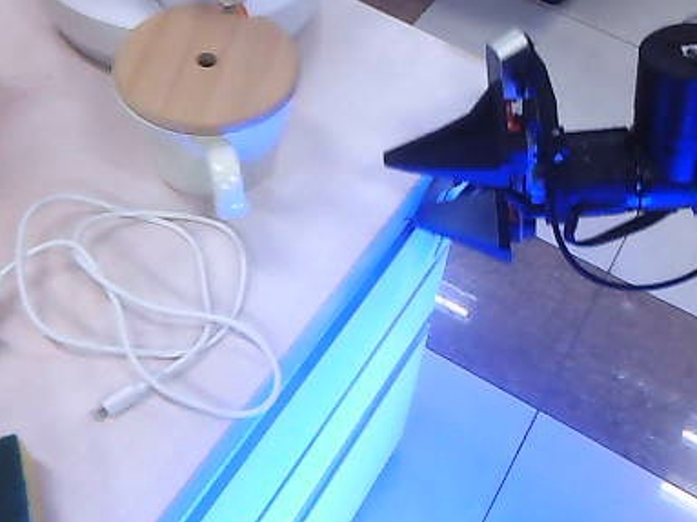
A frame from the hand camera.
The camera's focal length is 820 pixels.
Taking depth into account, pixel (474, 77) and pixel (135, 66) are 25.2 centimetres apart.
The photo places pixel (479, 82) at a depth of 60.6 centimetres.
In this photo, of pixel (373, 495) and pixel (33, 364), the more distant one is pixel (373, 495).
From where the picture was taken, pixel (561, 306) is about 137.1 centimetres away.
